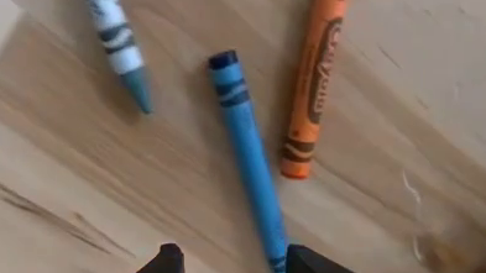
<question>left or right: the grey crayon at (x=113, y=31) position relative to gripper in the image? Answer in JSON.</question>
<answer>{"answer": "left"}</answer>
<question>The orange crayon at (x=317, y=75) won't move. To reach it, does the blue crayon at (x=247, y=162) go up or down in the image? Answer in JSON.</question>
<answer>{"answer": "up"}</answer>
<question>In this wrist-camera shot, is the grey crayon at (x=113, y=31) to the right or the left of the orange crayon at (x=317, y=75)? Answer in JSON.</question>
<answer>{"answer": "left"}</answer>
